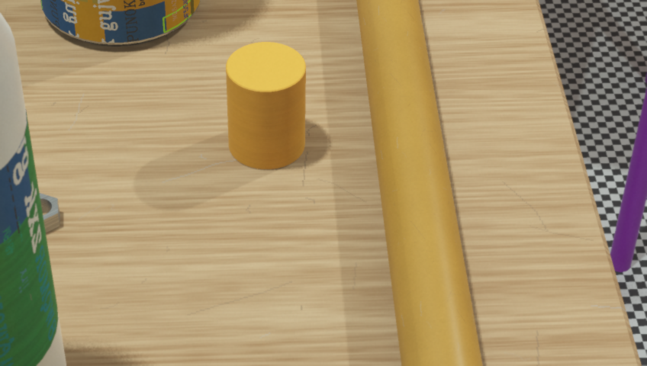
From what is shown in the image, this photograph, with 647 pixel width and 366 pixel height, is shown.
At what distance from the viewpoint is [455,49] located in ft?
1.916

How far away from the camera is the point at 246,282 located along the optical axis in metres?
0.488

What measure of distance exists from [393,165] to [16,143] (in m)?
0.170

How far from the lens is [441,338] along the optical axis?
438mm

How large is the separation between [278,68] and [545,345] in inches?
5.34

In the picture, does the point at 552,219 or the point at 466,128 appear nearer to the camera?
the point at 552,219

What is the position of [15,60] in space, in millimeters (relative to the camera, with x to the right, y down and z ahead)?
(-76, -30, 356)

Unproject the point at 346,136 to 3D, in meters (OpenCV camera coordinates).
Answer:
(0.008, -0.017, 0.544)

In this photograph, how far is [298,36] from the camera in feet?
1.932

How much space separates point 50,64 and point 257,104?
10.8 centimetres

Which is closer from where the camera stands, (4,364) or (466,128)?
(4,364)

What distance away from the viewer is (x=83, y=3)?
564 mm

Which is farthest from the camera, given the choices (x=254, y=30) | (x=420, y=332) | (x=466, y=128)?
(x=254, y=30)

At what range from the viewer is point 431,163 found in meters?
0.497

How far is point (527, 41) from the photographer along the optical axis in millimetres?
589

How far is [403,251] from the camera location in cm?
46.9
